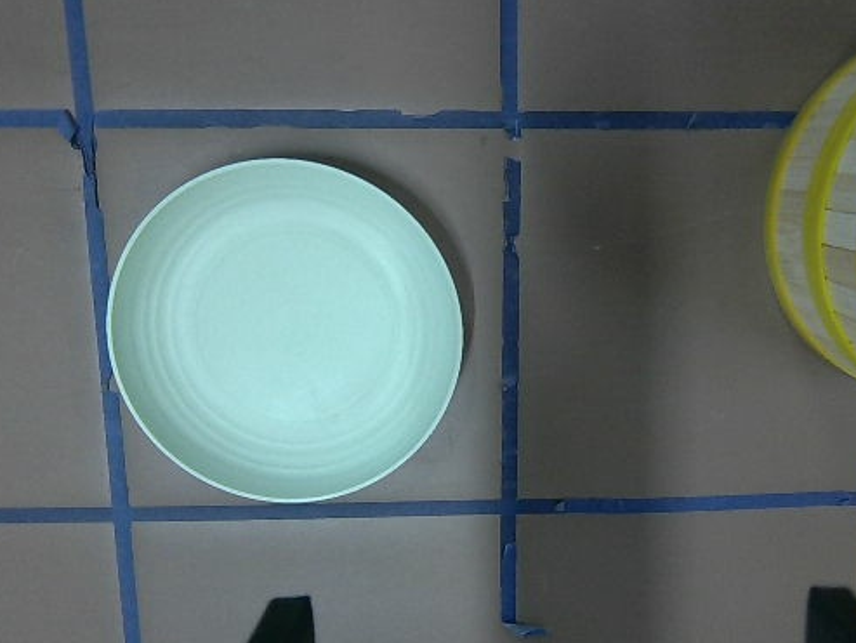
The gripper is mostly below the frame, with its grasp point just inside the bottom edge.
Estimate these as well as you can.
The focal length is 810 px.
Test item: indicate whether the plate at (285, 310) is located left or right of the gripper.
left
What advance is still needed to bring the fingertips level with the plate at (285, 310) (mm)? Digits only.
324
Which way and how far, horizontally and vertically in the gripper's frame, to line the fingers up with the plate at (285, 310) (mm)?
left 138, then up 31
